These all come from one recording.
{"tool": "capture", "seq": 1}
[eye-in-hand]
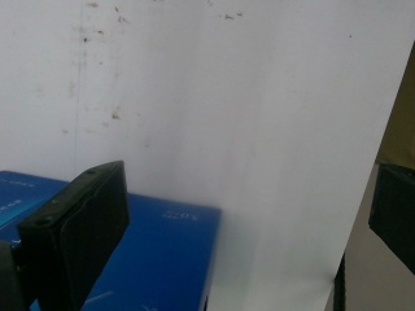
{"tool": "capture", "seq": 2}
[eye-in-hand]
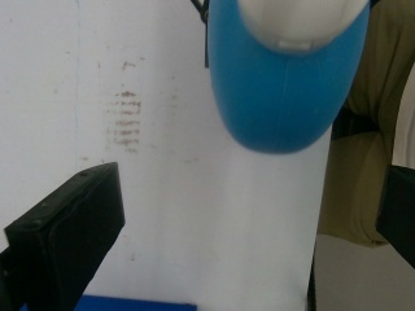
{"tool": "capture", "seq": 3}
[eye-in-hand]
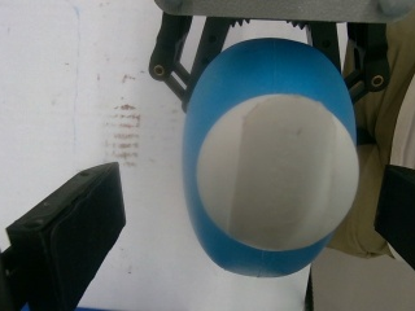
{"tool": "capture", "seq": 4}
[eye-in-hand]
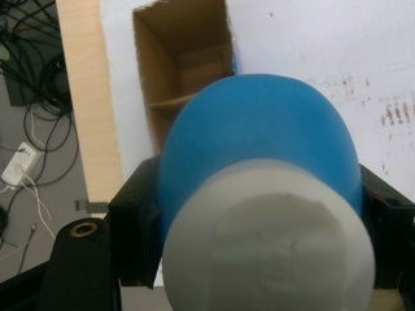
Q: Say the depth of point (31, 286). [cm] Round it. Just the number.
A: 7
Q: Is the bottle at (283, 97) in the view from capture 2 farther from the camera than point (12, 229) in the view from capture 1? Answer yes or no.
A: No
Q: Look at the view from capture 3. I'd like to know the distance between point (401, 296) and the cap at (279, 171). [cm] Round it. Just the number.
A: 130
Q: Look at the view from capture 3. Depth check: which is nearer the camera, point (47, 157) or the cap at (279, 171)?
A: cap at (279, 171)
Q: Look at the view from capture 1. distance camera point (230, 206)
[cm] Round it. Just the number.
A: 29
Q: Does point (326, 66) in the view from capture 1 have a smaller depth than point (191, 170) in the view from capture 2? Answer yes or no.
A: Yes
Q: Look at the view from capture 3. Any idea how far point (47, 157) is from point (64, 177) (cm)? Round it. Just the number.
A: 3
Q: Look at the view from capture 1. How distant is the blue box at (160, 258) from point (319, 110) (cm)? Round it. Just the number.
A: 19
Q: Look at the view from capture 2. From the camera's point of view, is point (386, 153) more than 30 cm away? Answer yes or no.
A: Yes
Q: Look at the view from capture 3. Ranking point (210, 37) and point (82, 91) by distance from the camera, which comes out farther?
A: point (82, 91)
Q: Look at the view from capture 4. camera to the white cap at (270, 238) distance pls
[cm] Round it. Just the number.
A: 6
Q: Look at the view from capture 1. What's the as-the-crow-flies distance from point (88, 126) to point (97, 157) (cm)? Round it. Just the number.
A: 3
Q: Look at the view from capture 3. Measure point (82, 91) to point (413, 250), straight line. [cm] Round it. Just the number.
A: 34
